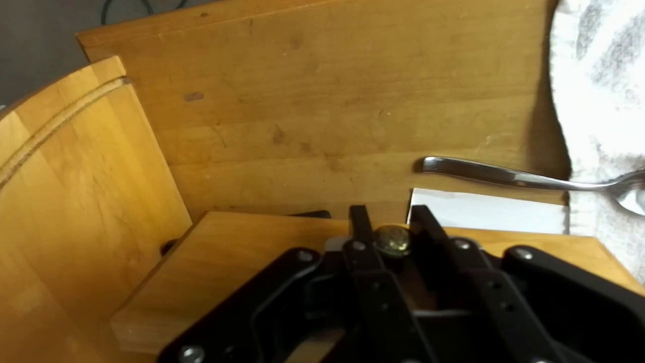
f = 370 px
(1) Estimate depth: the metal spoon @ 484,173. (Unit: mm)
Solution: Roughly 300 millimeters.
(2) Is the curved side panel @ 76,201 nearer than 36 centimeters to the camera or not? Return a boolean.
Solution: true
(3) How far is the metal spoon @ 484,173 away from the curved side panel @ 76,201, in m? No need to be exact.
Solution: Somewhere around 0.32 meters.
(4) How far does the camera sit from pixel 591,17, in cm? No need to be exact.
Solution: Pixel 591,17 sits about 23 centimeters away.
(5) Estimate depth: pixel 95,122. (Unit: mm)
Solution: Estimated at 297 millimeters.
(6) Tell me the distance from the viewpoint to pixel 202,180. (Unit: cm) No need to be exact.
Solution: 37 centimeters or so.
